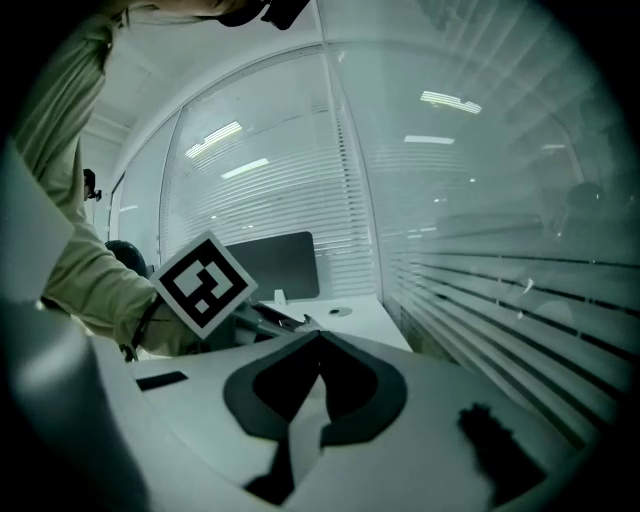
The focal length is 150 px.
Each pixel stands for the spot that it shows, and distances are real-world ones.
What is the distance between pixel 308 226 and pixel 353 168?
26.7cm

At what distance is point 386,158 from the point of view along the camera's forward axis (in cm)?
36.1

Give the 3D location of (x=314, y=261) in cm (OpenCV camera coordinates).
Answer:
(-2.2, 2.1, 48.5)

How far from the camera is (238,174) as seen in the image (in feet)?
1.751

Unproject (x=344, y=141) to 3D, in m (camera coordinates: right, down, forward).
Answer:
(0.089, -0.432, 0.493)

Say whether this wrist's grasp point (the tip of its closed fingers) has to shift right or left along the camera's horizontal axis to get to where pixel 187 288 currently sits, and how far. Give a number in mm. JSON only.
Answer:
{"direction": "left", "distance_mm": 110}

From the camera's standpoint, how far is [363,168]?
1.572ft

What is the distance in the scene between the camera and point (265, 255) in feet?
1.628

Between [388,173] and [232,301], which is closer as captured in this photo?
[232,301]

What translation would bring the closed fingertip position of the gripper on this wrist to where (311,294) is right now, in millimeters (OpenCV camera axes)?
(-25, 79, 387)

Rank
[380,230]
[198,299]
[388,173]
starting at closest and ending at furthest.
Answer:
[198,299], [388,173], [380,230]

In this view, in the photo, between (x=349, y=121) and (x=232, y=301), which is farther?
(x=349, y=121)

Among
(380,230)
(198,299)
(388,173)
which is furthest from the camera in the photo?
(380,230)

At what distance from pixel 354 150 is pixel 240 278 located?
579 mm

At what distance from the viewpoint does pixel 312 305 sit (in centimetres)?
49.1

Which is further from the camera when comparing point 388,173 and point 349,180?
point 349,180

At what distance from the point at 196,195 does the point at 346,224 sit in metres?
0.690

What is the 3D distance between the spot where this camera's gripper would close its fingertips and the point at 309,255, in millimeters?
384

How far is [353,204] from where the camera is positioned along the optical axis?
50.4 centimetres

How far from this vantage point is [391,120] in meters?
0.295

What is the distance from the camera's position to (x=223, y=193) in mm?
544

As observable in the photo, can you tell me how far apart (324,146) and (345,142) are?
3.21 inches

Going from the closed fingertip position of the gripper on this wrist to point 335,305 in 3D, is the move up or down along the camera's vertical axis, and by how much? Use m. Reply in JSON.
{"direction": "down", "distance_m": 0.115}

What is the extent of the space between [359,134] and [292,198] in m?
0.352

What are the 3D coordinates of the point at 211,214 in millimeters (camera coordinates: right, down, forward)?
(-470, -174, 554)

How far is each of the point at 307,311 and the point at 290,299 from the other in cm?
8.4

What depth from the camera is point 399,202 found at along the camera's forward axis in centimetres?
34.9
